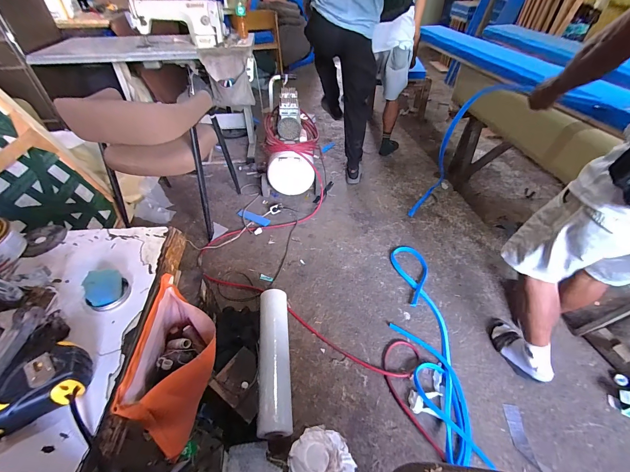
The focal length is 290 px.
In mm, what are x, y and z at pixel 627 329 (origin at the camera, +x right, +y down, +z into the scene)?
(1275, 383, 1186)

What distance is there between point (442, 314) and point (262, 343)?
769mm

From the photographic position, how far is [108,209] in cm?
158.7

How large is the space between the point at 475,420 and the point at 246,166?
76.93 inches

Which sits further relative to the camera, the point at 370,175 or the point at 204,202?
the point at 370,175

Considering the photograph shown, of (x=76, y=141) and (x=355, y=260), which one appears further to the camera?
(x=76, y=141)

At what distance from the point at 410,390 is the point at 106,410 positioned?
0.969 metres

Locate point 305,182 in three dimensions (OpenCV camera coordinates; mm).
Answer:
(-58, -328, 1766)

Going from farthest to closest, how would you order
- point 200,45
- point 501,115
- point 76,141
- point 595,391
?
1. point 76,141
2. point 200,45
3. point 501,115
4. point 595,391

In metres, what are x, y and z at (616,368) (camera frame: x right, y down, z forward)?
(1.096, 0.482, 1.057)

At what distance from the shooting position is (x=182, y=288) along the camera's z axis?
38.56 inches

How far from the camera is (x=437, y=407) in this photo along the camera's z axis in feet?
3.182

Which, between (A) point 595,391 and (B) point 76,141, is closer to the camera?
(A) point 595,391

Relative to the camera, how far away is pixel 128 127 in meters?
1.604

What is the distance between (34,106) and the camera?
6.298 ft

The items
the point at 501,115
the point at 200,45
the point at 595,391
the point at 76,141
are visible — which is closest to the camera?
the point at 595,391

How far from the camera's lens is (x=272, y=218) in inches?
68.64

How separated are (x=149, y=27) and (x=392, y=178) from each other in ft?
5.919

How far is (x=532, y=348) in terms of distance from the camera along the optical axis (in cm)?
98.2

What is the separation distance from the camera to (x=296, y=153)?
165.0 cm

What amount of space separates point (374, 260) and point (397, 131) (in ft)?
5.455

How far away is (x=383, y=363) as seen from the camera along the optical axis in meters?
1.106

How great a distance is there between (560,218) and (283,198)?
56.68 inches
